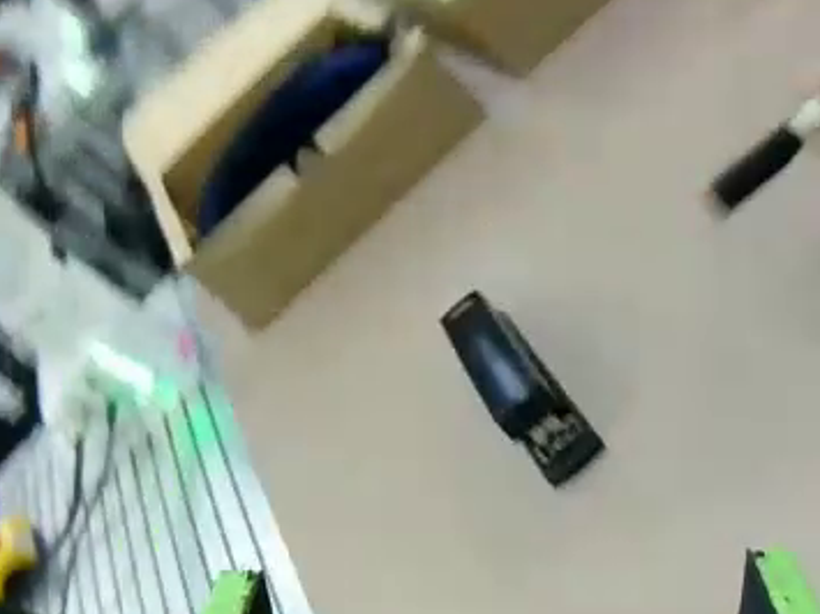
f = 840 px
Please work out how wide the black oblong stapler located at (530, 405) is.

roughly 3.2 cm

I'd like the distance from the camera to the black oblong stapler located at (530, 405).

roughly 37.2 cm

